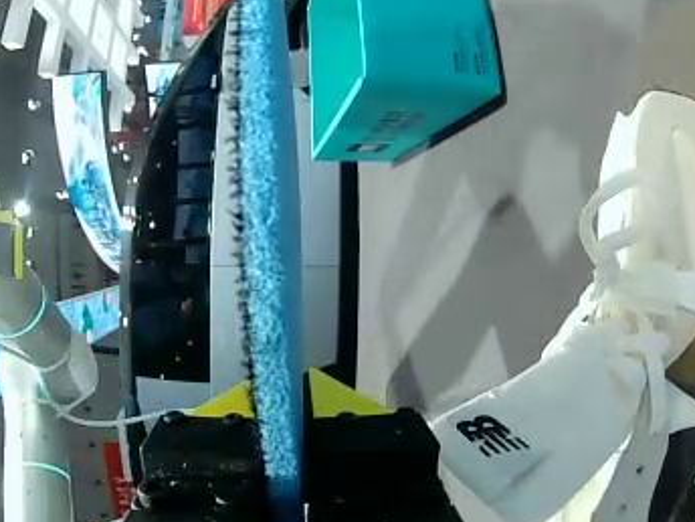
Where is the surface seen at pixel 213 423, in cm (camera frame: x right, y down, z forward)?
(-2.8, 3.6, 8.5)

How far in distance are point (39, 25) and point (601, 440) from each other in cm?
751.0

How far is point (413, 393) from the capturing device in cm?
63.2

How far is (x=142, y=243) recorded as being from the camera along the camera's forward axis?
2.52 m

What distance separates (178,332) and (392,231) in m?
2.25

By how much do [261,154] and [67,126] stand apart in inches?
266.03

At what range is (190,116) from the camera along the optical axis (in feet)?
8.32

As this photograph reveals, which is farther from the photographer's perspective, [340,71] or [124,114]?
[124,114]

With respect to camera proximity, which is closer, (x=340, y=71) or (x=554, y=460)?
(x=554, y=460)

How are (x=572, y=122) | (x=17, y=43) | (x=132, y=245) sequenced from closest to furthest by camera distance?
(x=572, y=122) → (x=132, y=245) → (x=17, y=43)

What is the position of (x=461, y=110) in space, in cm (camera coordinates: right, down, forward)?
(12.3, -15.3, 41.8)

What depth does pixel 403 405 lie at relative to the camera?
26.58 inches

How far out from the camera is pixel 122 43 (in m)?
5.64

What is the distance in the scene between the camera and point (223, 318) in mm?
2524

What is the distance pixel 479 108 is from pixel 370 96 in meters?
0.12

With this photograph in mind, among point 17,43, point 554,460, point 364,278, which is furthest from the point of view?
point 17,43

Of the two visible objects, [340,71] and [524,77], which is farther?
[340,71]

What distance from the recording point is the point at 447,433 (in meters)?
0.13

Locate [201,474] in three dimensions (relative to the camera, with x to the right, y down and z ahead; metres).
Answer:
(-0.025, 0.040, 0.069)

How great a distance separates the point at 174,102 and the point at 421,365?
255.1cm

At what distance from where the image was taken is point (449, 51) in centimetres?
35.3

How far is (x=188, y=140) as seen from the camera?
2553 millimetres

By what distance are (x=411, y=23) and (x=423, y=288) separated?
0.36m
